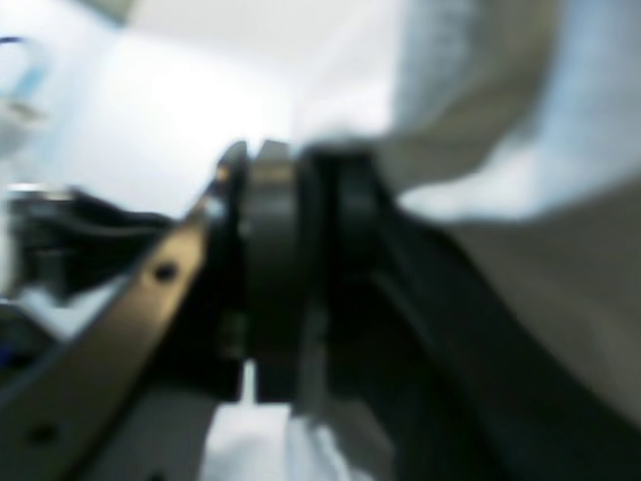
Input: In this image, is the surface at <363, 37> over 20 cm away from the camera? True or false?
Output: True.
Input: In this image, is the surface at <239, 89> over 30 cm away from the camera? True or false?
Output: True.
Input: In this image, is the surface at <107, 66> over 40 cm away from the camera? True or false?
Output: True.
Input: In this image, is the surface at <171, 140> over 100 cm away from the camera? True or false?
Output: False.
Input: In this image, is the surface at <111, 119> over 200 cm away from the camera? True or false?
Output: False.
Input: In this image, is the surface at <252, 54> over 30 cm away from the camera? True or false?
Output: True.
